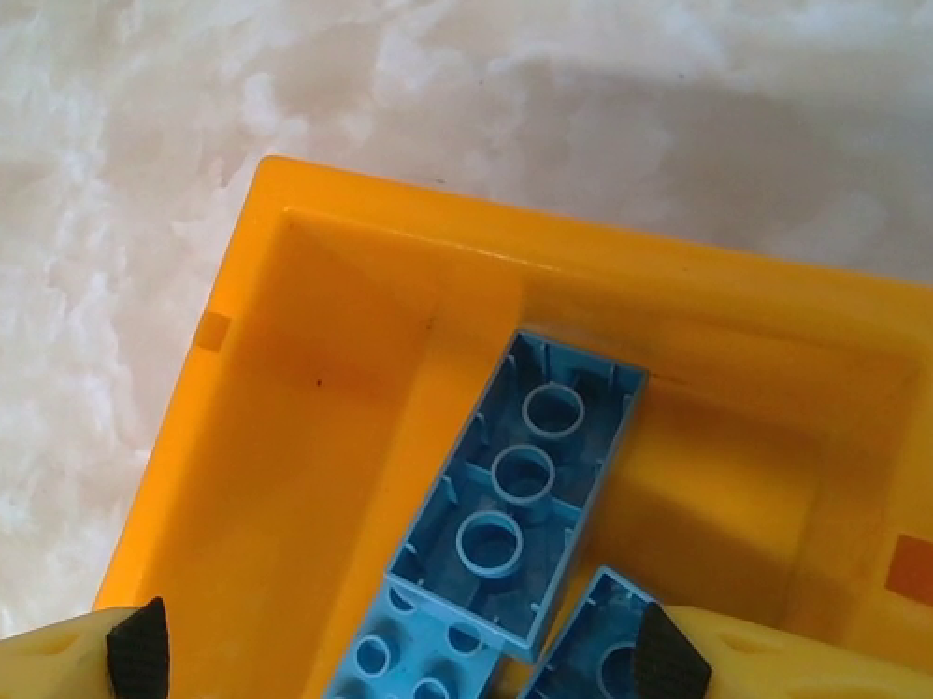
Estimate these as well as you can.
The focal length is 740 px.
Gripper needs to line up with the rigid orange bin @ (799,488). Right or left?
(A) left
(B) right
(B) right
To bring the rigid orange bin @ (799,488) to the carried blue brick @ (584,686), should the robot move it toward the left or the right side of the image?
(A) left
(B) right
(A) left
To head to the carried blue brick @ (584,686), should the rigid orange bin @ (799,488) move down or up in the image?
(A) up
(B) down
(B) down
